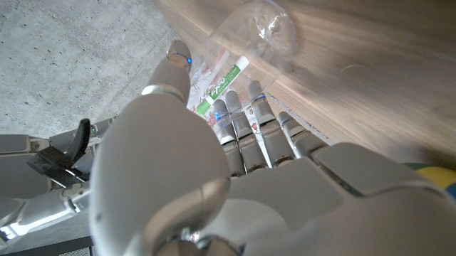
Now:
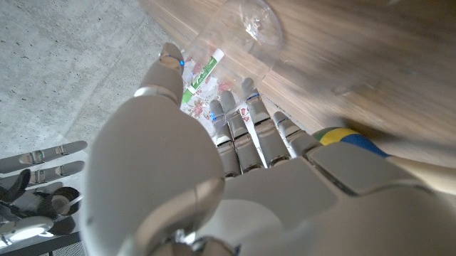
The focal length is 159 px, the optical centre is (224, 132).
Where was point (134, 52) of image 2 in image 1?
[154, 63]
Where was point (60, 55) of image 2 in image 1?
[85, 63]
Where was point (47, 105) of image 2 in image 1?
[69, 110]
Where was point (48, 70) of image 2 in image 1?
[73, 77]
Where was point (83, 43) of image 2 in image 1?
[108, 52]
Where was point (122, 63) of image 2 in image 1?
[143, 73]
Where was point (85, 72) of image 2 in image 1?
[106, 80]
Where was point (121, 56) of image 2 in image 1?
[142, 66]
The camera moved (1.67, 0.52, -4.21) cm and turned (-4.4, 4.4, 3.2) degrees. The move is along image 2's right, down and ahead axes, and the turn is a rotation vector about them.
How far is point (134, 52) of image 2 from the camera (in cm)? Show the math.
Same point in image 1: (154, 63)
Lens distortion: small, but non-square pixels can throw off triangulation
Depth ≈ 76.0 cm
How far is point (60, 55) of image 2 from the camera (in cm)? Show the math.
Same point in image 1: (85, 63)
Lens distortion: small, but non-square pixels can throw off triangulation
Depth ≈ 59.5 cm
